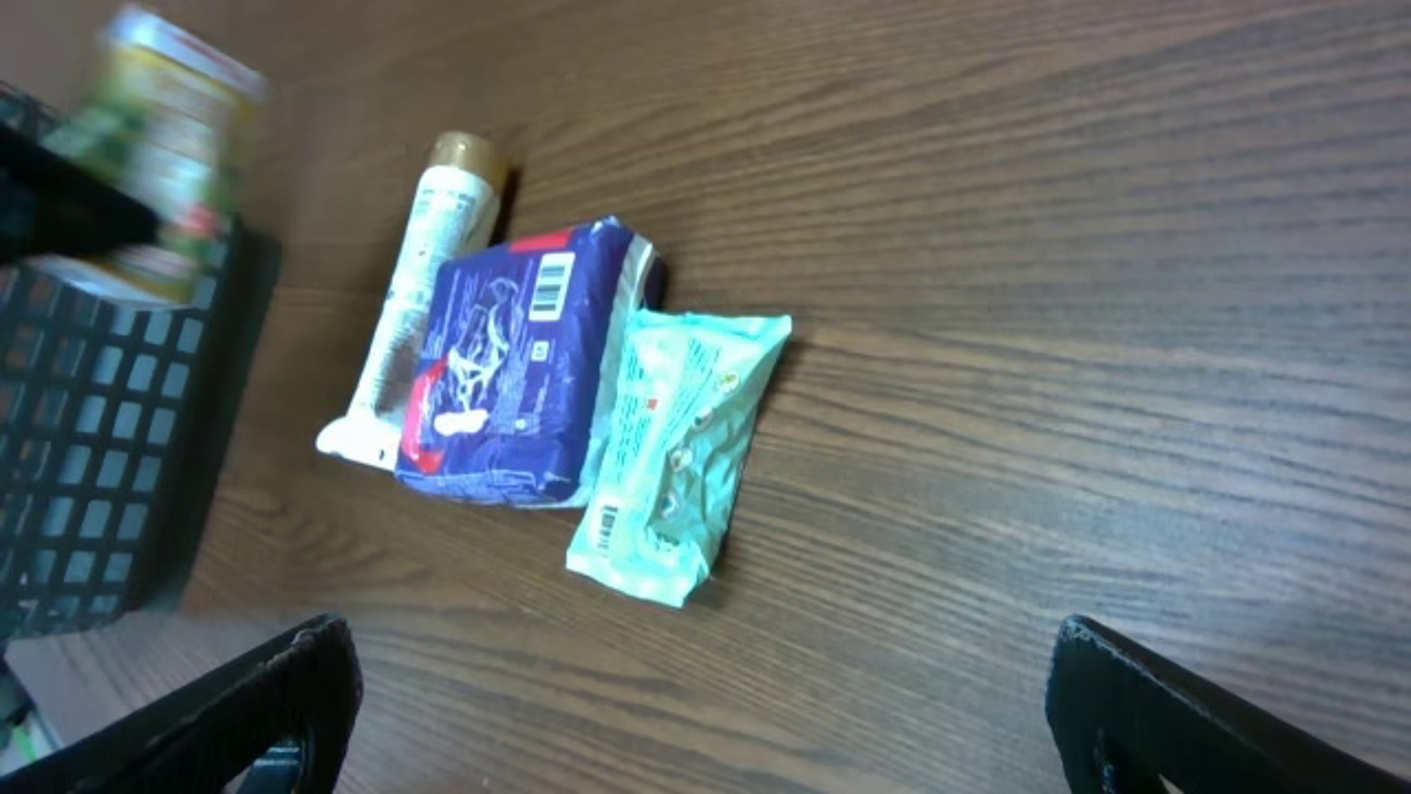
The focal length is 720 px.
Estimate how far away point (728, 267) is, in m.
0.344
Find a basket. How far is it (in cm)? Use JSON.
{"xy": [111, 444], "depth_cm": 51.5}
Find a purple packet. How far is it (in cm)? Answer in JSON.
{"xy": [512, 356], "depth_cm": 32.6}
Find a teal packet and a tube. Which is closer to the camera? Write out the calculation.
Teal packet: at (673, 451), depth ≈ 29.5 cm
Tube: at (422, 290), depth ≈ 38.8 cm
Compare the depths: 29.5 < 38.8
Closer to the camera: teal packet
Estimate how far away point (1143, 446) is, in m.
0.231
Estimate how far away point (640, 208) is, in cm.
38.7
